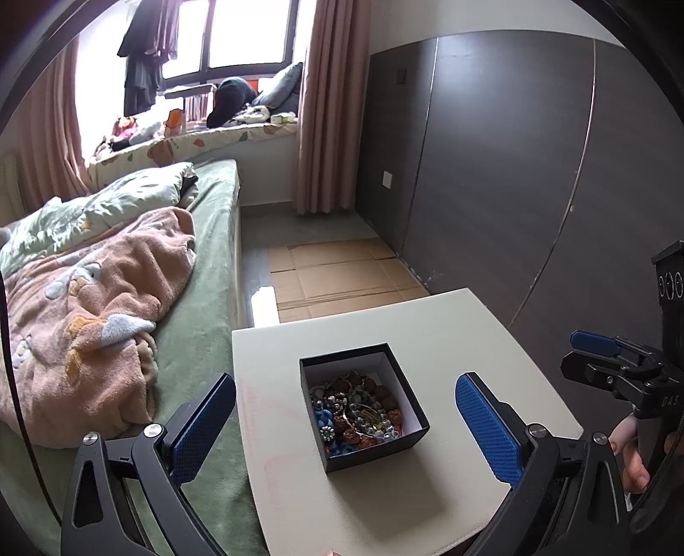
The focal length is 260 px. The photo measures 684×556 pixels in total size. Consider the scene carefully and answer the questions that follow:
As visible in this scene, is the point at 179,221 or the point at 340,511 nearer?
the point at 340,511

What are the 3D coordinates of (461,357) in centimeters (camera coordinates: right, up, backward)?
(17.6, -9.0, -36.3)

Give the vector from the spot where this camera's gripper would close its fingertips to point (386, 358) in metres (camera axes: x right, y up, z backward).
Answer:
(0.050, -0.036, -0.168)

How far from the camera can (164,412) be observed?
0.247m

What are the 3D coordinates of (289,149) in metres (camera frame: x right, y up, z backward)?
(-0.353, 0.960, -1.484)

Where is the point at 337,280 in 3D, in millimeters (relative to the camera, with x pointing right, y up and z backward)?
(-31, 80, -1236)

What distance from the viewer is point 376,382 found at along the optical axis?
1.053ft

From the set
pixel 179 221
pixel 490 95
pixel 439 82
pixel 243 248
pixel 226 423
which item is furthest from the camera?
pixel 243 248

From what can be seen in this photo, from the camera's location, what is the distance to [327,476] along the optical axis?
227mm

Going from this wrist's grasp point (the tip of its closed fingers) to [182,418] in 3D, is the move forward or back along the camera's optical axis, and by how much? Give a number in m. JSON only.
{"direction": "back", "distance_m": 0.060}

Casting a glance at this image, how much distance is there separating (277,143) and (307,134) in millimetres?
237

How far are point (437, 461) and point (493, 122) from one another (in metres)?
0.952

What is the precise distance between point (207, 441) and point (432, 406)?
0.957 feet

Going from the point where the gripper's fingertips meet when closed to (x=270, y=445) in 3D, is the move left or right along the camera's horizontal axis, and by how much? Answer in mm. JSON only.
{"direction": "left", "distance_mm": 80}

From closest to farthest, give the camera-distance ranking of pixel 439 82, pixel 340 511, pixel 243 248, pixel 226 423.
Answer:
pixel 340 511, pixel 226 423, pixel 439 82, pixel 243 248

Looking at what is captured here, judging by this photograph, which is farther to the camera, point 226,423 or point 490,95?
point 490,95

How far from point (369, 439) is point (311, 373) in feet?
0.331

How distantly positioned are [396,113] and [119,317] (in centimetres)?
145.5

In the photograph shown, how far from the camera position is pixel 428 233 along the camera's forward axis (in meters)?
1.127

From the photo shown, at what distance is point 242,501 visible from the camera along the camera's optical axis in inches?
7.56

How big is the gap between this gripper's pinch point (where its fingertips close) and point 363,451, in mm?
125

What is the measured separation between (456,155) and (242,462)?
1.096m

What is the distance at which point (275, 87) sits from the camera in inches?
54.21

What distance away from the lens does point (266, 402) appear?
0.943 ft

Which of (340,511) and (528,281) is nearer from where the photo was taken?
(340,511)

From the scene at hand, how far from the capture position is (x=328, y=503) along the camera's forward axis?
0.203m

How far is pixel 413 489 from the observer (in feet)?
0.709
